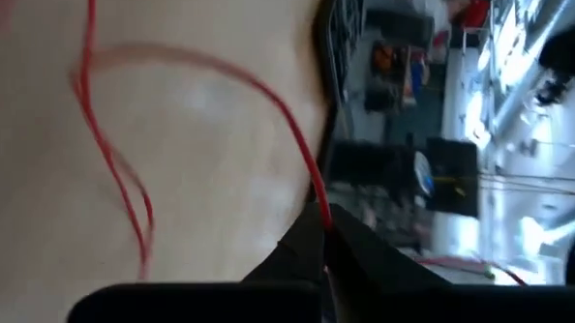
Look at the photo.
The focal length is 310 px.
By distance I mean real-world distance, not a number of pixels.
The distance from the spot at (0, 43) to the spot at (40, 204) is 6.2 cm.
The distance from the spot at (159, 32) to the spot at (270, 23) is 15.4 cm.
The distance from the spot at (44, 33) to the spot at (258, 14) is 19.1 cm.
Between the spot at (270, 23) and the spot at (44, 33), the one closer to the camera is the spot at (44, 33).
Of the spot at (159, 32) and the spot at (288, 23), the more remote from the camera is the spot at (288, 23).
